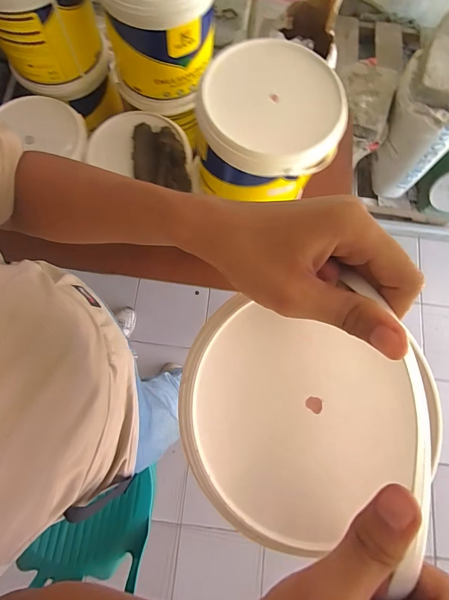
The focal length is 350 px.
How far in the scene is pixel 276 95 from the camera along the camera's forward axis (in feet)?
1.34

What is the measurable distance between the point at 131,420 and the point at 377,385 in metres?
0.39

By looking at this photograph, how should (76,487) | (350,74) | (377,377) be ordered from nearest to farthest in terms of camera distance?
(377,377) → (76,487) → (350,74)

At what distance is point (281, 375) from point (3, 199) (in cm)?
27.4

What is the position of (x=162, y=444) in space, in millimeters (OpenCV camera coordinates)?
(-115, 252, 665)

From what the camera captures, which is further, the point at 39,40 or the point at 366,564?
the point at 39,40

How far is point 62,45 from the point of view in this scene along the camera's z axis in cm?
51.0

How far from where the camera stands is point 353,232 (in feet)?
0.57

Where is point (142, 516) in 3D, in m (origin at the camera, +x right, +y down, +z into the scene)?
(-0.203, 0.510, 0.912)

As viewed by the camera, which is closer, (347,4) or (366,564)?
(366,564)

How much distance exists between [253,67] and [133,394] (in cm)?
49.0

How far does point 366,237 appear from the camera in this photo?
17.5cm

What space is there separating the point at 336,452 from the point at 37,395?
9.31 inches

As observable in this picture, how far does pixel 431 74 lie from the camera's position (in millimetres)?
1010

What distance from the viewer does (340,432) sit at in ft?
0.86

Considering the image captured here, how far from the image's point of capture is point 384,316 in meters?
0.18

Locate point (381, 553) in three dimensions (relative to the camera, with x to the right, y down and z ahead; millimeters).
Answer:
(68, 108, 172)

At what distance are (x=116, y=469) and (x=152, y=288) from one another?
95.0cm

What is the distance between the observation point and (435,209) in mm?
1440

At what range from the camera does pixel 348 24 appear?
1.50 metres

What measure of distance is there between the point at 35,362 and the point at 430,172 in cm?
149.3

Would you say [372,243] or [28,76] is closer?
[372,243]

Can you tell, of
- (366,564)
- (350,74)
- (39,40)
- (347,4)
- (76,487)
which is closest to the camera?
(366,564)
